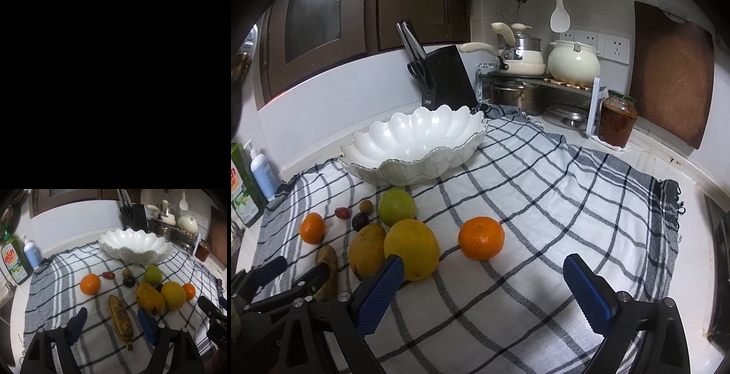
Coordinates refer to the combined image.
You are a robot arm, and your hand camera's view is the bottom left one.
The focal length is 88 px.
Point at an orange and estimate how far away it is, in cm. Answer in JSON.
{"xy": [90, 283], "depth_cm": 16.9}
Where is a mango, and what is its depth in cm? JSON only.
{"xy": [149, 297], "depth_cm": 14.2}
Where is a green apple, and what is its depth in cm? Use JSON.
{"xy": [153, 275], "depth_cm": 17.9}
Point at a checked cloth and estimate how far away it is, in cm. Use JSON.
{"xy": [88, 268], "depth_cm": 26.1}
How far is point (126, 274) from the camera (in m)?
0.22
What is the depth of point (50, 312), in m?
0.16
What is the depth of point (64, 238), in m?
0.35
